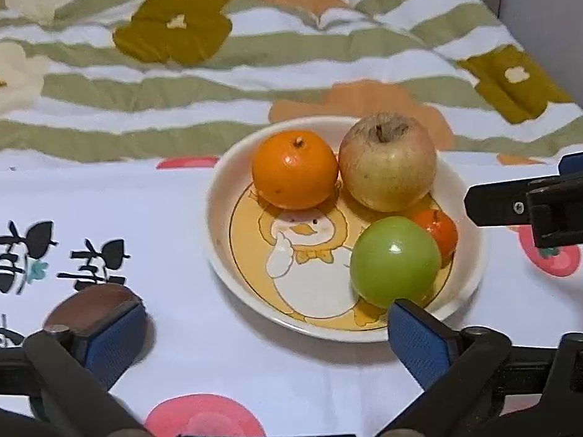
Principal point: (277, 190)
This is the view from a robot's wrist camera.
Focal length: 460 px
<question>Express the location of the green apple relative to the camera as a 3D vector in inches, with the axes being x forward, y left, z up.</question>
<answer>10.2, -2.9, -1.3</answer>
